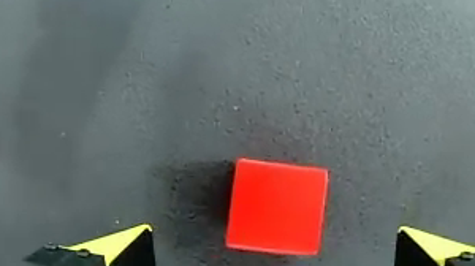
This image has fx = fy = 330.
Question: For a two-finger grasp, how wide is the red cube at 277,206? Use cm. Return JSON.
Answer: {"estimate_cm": 3.1}

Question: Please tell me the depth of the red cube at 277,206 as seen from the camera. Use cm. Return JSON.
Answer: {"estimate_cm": 10.3}

